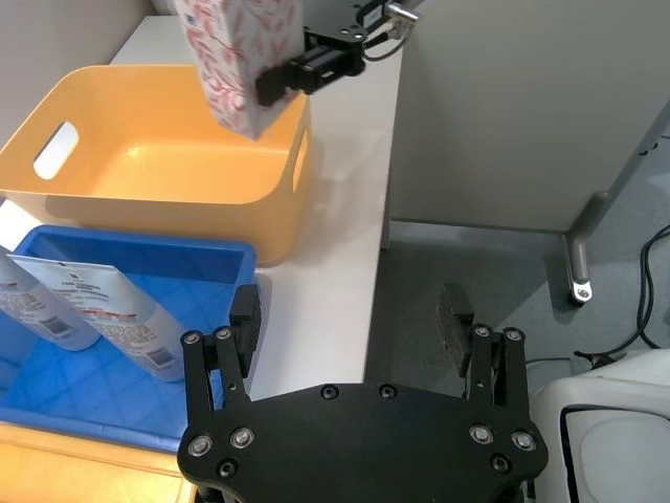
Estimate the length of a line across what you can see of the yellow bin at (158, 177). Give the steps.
Physical span ≈ 17.4 cm
Edge pixels: (142, 231), (176, 65)
Span in the image = √((176 − 142)² + (231 − 65)²) = 169 px
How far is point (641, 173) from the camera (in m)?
1.590
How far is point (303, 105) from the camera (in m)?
0.400
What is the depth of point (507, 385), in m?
0.133
